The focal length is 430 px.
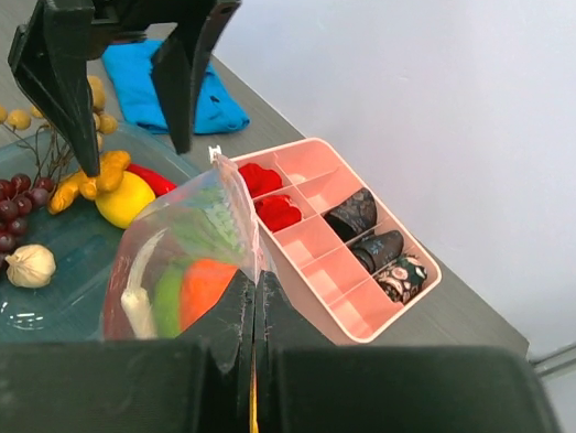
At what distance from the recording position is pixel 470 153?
71.5cm

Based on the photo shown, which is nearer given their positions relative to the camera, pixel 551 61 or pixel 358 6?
pixel 551 61

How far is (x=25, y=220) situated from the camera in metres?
0.451

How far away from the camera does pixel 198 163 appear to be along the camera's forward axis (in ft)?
2.256

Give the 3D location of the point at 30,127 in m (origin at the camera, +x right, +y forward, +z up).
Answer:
(-0.311, 0.504, 0.108)

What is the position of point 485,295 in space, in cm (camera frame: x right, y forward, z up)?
(36.0, 80.2, -14.6)

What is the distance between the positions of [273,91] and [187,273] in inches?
29.09

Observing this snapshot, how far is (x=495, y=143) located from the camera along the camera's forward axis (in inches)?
27.17

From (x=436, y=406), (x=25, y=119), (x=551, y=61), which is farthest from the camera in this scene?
(x=551, y=61)

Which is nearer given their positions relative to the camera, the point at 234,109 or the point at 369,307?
the point at 369,307

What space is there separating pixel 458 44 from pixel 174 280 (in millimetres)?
626

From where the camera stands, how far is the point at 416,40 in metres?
0.691

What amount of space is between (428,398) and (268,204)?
575 millimetres

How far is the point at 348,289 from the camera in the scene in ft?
2.093

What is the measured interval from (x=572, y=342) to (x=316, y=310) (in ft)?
1.658

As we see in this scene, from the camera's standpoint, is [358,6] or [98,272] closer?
[98,272]

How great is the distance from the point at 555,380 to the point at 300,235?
19.60 inches

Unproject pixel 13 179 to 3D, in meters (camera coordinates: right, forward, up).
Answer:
(-0.304, 0.460, 0.042)

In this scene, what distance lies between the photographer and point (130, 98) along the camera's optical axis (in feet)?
2.269

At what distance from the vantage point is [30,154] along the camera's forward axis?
48.2cm

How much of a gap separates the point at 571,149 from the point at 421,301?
313 millimetres

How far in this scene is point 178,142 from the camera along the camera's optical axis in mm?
328

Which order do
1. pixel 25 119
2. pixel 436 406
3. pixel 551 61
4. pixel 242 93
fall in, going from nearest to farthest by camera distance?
1. pixel 436 406
2. pixel 25 119
3. pixel 551 61
4. pixel 242 93
